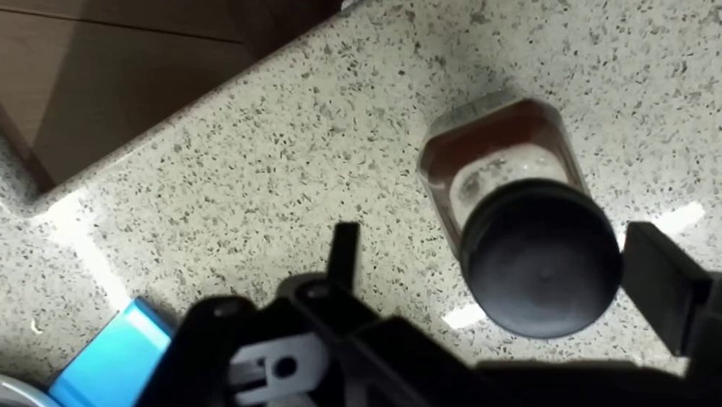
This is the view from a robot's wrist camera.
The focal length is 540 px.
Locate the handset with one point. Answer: handset not visible
how far between point <405, 104> and point <580, 320>
Measure in cm. Spell it out. Answer: twenty-three centimetres
Find the bottle and give the pixel. Answer: <504, 128>
